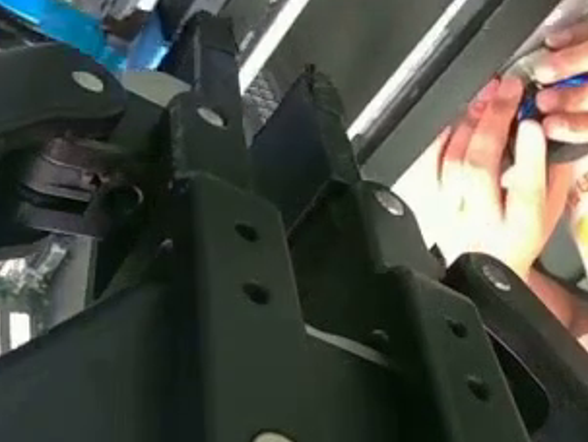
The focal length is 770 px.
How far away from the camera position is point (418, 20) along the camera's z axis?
242mm

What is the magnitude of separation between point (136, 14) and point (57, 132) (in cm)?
12.7

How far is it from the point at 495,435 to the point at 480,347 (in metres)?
0.014

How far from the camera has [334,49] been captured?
0.953ft

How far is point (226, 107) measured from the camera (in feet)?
0.418

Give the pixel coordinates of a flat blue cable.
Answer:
(26,4)

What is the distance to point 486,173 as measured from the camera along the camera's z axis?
50.4 cm

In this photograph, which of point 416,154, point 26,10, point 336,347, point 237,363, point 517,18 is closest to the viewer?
point 237,363

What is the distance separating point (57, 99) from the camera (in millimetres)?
101

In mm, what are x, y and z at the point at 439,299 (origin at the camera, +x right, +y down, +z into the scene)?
(18, 9, 100)

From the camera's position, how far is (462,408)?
0.083 meters

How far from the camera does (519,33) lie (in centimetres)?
23.2

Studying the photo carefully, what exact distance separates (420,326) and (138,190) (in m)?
0.046

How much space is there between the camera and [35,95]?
9.9 centimetres

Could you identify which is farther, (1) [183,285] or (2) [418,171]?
(2) [418,171]

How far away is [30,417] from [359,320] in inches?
2.01

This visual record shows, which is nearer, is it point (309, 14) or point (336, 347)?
point (336, 347)

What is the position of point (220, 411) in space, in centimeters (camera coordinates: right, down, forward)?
(-0.6, 1.6, 6.6)
